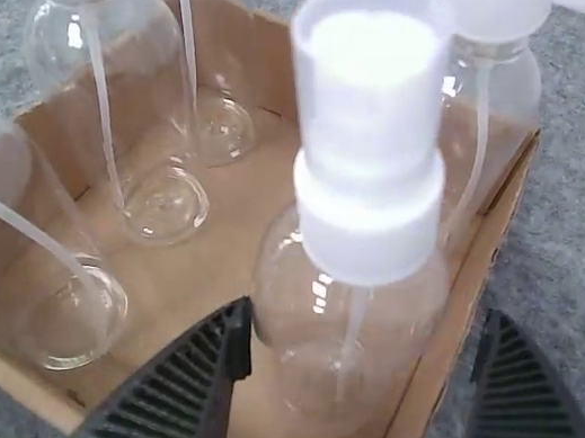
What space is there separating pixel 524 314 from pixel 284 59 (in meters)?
0.142

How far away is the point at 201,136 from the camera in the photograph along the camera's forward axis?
0.233 metres

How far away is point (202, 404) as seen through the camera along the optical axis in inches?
3.64

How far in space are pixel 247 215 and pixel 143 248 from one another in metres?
0.044

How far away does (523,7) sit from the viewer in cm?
11.2

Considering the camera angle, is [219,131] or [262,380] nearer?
[262,380]

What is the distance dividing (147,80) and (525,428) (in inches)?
5.53

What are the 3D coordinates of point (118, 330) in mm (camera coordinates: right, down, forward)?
(-63, 41, 188)

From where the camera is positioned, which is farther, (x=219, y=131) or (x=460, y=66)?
(x=219, y=131)

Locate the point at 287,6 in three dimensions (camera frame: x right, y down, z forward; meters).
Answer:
(-0.003, -0.125, 0.298)

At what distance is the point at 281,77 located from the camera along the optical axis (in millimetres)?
220

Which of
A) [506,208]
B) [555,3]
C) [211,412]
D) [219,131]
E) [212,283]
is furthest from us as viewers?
[555,3]

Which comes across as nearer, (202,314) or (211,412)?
(211,412)

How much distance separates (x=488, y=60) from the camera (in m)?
0.125

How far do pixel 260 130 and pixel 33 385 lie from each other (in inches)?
5.85

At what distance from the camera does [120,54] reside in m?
0.146

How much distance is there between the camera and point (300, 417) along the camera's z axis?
173 millimetres

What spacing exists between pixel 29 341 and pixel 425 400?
12.6 centimetres

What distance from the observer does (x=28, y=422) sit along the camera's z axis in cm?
17.1

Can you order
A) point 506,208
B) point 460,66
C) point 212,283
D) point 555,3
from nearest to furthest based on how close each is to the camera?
point 460,66
point 506,208
point 212,283
point 555,3

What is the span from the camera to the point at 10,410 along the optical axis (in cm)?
17.3

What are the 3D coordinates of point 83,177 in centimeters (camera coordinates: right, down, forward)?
(-8.6, -1.7, 21.4)
